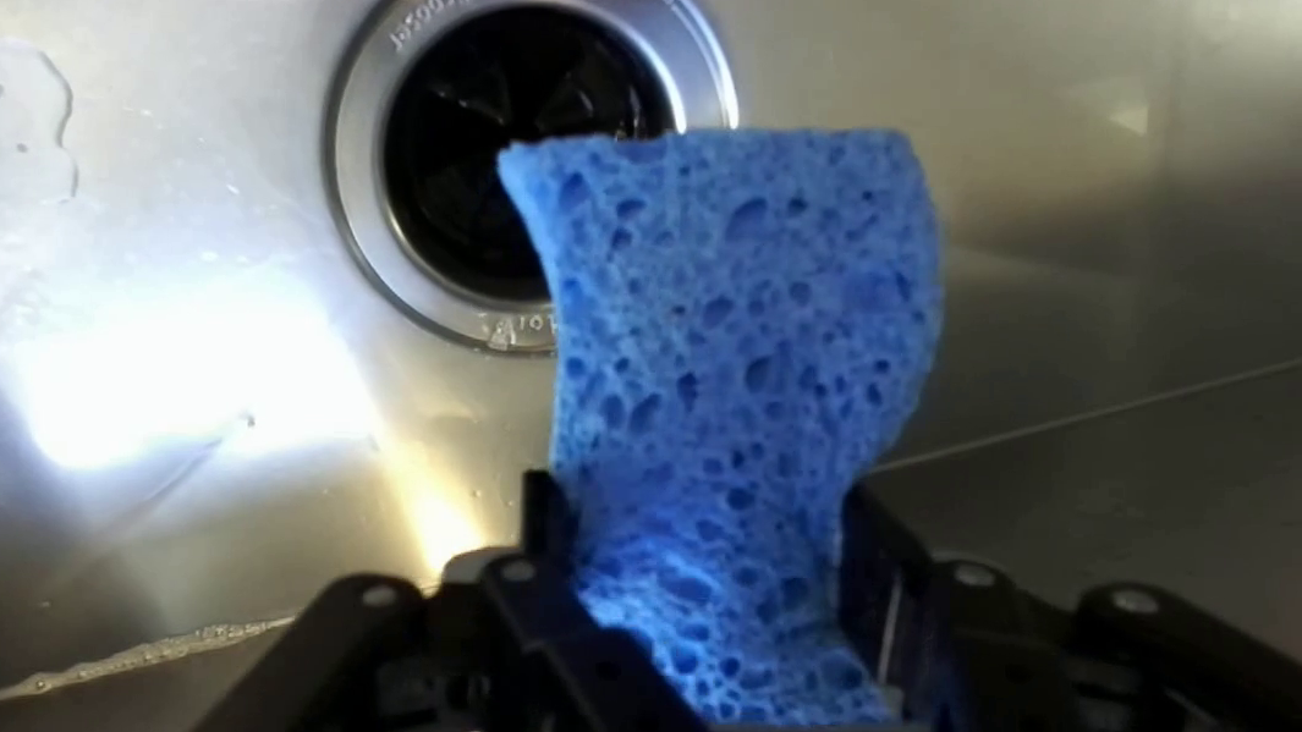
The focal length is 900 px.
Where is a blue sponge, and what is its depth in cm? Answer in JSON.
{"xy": [735, 285], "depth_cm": 14.7}
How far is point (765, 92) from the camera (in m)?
0.26
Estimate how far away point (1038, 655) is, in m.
0.10
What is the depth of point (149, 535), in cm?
31.3
